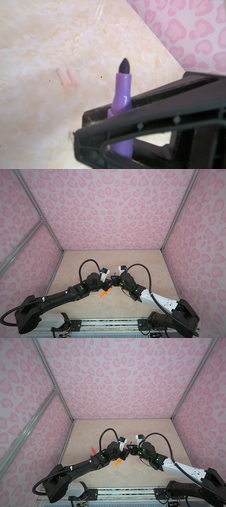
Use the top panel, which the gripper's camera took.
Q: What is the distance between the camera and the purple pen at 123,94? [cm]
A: around 7 cm
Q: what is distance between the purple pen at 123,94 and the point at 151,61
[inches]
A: around 17 in
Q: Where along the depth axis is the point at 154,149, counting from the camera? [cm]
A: around 9 cm
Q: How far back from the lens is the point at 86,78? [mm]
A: around 328 mm
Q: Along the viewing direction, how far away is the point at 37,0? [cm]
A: around 39 cm
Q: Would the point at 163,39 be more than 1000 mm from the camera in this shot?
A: no
